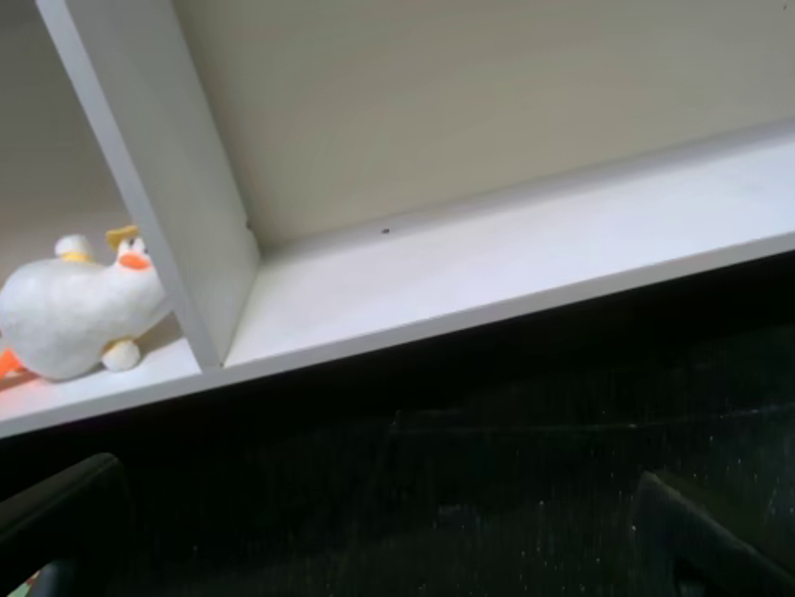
Depth aside, aligning with the white divider at [118, 38] needs a move of 14.3 centimeters to the left and 6.2 centimeters up.
To grasp the white plush duck, the jaws have to slide left.
To be level with the white plush duck, the gripper must still advance 20.6 centimeters.
The white divider at [118, 38] lies ahead of the gripper tips, along the gripper axis, by 23.4 centimeters.
